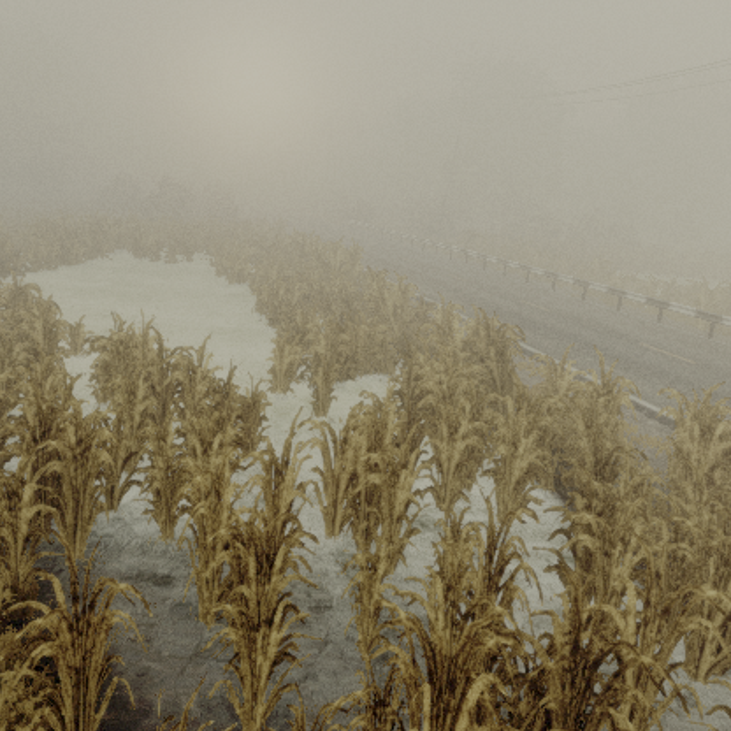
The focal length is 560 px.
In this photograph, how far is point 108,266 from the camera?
26387 mm

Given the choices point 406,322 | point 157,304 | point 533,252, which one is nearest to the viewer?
point 406,322

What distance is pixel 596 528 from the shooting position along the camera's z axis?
230 inches

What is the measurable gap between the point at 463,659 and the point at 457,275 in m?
24.6

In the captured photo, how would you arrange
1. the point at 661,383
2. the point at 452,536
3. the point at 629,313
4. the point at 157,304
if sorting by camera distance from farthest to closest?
the point at 629,313 → the point at 157,304 → the point at 661,383 → the point at 452,536

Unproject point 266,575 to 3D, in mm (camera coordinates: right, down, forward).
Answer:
(-850, 1731, 5040)

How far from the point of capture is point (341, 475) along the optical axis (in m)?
7.31

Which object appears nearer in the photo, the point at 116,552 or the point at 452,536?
the point at 452,536

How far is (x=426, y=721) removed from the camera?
3706 mm

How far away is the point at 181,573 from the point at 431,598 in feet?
9.60

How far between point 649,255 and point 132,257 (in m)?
32.7

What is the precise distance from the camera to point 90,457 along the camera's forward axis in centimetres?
648

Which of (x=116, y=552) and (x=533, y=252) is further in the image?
(x=533, y=252)

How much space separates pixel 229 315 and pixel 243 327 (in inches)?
69.3

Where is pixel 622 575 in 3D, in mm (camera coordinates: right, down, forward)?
(2378, 1888, 5625)

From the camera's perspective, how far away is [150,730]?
4.94 meters

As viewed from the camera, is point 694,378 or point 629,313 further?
point 629,313

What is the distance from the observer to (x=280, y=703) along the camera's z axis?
17.5 feet
